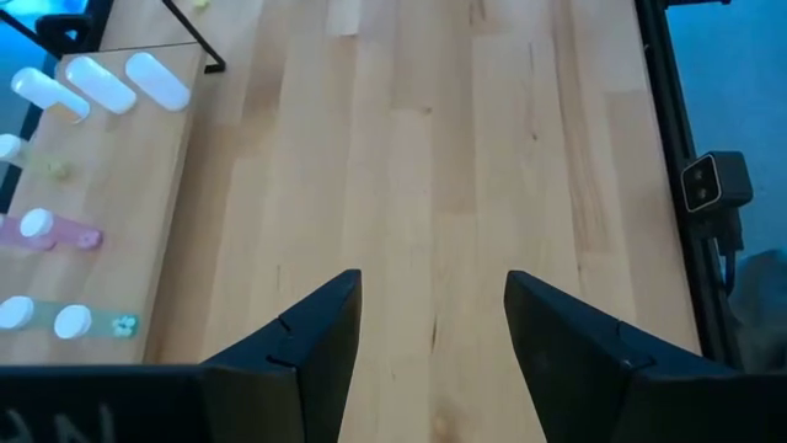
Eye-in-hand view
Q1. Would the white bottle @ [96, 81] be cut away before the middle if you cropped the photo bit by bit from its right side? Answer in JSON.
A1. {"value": "no"}

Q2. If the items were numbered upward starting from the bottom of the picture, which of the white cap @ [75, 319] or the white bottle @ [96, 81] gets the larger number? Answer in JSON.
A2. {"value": "the white bottle"}

